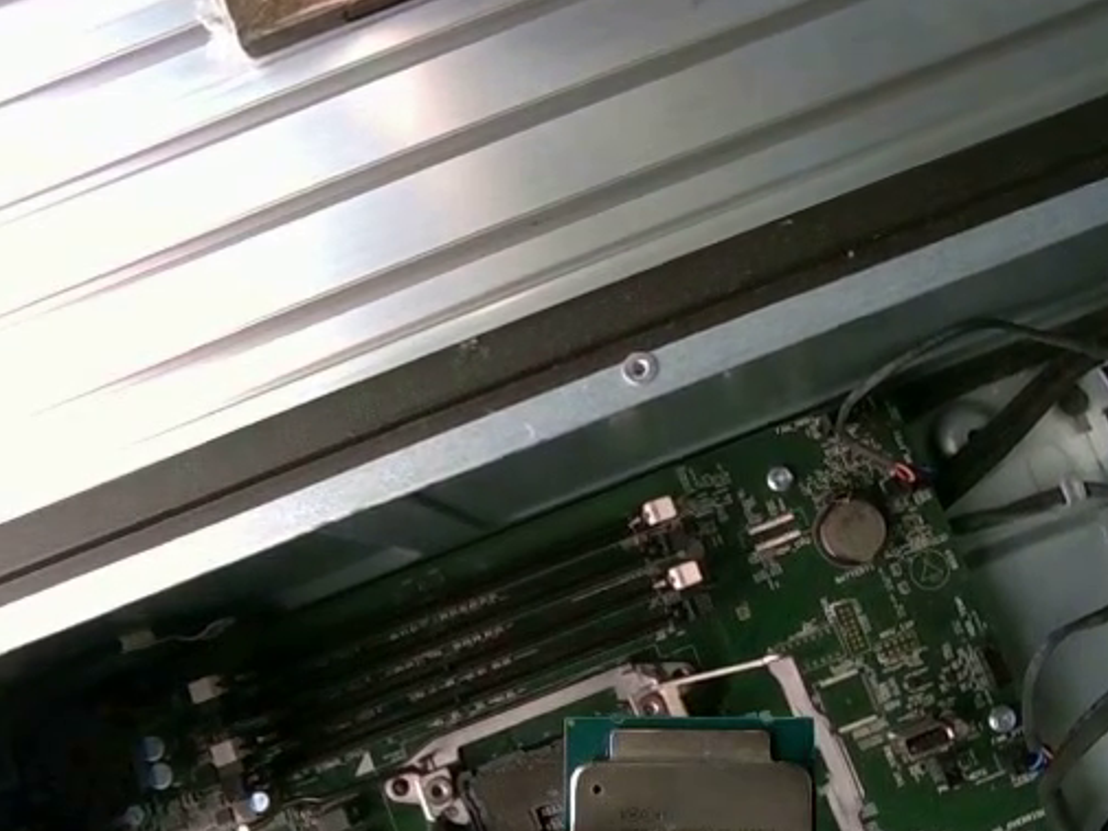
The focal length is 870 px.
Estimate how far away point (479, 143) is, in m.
0.307
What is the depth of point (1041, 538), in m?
0.287
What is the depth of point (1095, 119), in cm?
12.9
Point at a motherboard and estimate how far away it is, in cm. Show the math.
Pixel: (347, 764)
Edge pixels: (115, 727), (1013, 684)
Apparent span = √((1013 − 115)² + (727 − 684)²) = 899 px
Real span ≈ 28.3 cm
Distance = focal length × real span / apparent span = 870 × 28.3 / 899 = 27.4 cm
